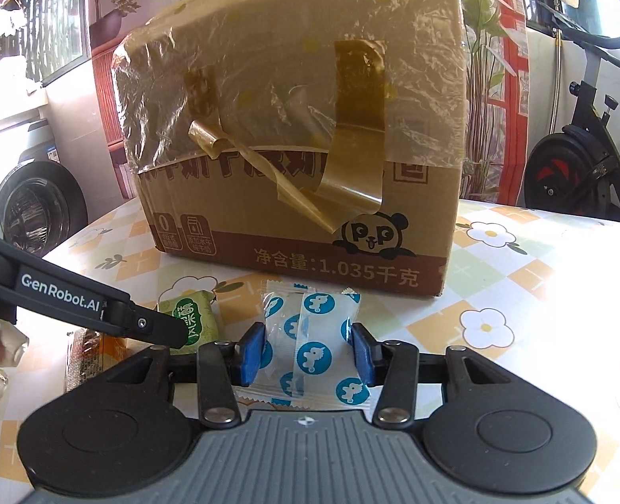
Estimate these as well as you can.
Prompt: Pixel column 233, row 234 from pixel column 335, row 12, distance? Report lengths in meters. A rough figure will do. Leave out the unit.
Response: 0.18

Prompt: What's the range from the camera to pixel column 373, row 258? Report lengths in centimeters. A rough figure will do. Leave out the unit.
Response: 20

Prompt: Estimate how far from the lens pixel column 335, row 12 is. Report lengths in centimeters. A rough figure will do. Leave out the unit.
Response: 12

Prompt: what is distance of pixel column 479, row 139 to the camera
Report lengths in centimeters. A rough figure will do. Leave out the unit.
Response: 69

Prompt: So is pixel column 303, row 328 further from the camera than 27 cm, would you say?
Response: No

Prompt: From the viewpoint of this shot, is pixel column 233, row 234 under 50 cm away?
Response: Yes

